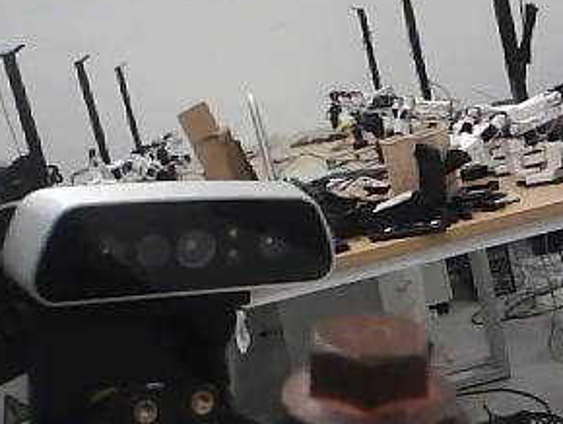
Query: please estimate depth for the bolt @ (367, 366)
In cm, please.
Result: 10.3cm
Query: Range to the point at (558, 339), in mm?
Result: 3043mm
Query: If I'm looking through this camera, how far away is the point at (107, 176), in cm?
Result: 281.9cm
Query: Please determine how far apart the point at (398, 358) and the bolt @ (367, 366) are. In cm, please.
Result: 0.4cm
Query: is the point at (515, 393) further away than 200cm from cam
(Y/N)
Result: Y
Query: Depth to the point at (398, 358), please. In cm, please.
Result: 10.4cm
